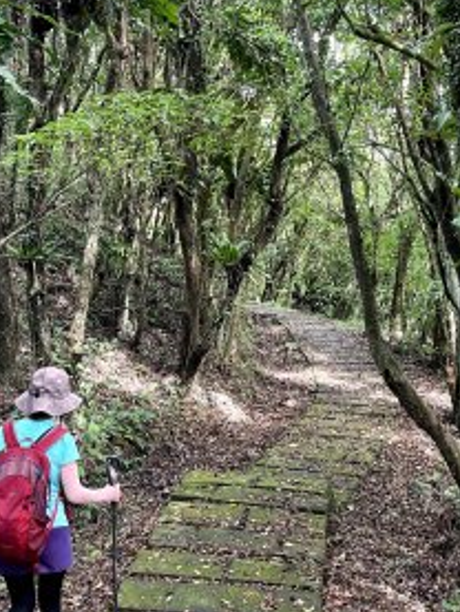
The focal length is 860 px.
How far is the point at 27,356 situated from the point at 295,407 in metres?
3.57

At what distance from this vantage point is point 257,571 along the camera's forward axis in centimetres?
530

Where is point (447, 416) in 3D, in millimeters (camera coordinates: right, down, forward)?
(2589, 1297, 10379)

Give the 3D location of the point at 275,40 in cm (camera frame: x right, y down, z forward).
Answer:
(44, -257, 818)

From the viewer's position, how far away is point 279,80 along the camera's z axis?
328 inches

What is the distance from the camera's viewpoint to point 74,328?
23.0ft

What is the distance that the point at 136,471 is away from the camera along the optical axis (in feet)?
23.9

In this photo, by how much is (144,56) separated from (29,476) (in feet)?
19.0

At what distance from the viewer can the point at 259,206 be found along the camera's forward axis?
36.1 feet

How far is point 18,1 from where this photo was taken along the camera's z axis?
207 inches

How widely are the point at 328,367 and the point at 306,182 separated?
3.19m

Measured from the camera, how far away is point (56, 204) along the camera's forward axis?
6.73 meters

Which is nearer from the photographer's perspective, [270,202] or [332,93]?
[332,93]

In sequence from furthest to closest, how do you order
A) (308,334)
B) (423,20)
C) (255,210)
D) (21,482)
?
(308,334) > (255,210) > (423,20) > (21,482)

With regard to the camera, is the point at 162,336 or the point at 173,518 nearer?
the point at 173,518

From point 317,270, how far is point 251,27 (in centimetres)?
1892

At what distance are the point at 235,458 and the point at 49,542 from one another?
4.23 metres

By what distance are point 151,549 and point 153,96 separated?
324cm

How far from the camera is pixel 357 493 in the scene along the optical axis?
287 inches

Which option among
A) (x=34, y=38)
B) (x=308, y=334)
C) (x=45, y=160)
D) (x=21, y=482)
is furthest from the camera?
(x=308, y=334)

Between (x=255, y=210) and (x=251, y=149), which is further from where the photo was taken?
(x=255, y=210)

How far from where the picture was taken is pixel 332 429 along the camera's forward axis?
31.0ft

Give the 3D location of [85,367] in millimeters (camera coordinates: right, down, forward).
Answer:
(-1334, 558, 8022)
